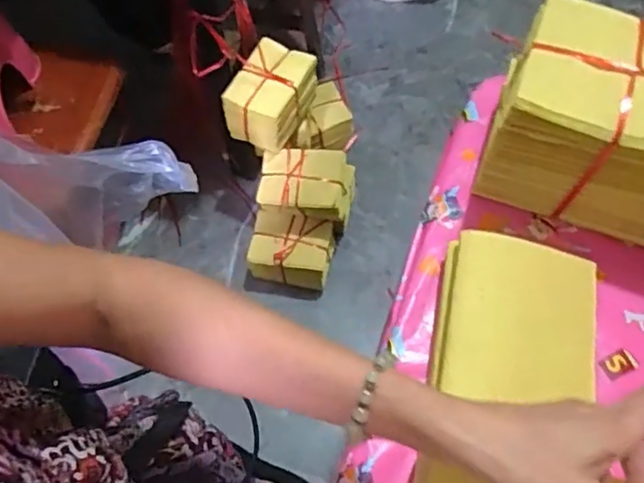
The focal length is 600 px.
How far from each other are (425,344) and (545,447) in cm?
18.1

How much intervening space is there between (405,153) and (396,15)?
453 mm

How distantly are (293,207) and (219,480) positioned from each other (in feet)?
2.294

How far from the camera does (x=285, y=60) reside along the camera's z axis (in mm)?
1115

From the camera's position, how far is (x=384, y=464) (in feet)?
1.432

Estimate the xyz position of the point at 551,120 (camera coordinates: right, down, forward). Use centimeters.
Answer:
(16.1, -8.5, 42.2)

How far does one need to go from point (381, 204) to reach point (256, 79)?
43.9 cm

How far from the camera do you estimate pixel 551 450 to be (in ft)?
0.976

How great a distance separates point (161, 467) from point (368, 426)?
263mm

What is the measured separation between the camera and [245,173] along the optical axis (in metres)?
1.414

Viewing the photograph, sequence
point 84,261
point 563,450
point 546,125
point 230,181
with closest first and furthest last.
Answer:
1. point 563,450
2. point 84,261
3. point 546,125
4. point 230,181

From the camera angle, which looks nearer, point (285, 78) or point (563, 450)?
point (563, 450)

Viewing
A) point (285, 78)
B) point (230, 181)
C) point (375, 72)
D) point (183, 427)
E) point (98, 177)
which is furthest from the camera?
point (375, 72)

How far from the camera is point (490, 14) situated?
5.290ft

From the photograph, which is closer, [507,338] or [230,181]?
[507,338]

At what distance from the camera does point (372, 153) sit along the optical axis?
146.3 cm

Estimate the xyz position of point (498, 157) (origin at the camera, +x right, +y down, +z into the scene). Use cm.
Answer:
(14.2, -6.8, 48.4)

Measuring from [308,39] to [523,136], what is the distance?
1140mm

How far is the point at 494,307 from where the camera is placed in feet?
1.441

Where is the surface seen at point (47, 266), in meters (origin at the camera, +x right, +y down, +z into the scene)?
(-0.143, 0.013, 0.307)

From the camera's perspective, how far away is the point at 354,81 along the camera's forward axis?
5.122 feet

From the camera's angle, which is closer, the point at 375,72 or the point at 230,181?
the point at 230,181

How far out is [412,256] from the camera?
0.528 meters
